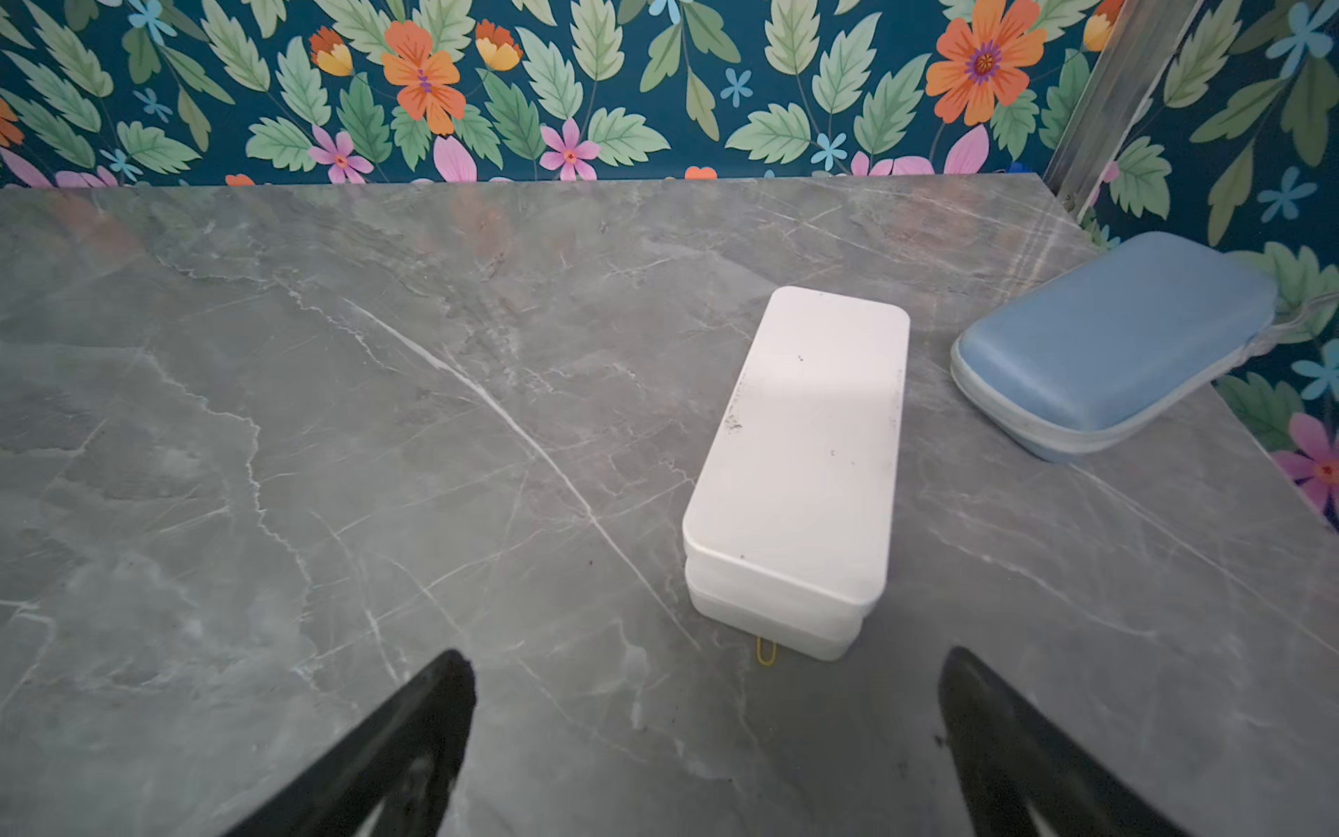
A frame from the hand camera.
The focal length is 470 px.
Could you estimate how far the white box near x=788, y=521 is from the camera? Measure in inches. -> Approximately 6.0 inches.
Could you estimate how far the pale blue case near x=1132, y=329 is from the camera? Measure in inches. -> Approximately 9.1 inches.
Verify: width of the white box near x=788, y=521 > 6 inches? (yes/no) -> No.
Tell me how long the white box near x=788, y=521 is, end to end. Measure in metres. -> Approximately 0.146 metres.
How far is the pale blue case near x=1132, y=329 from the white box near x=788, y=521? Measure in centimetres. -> Approximately 21.1 centimetres.
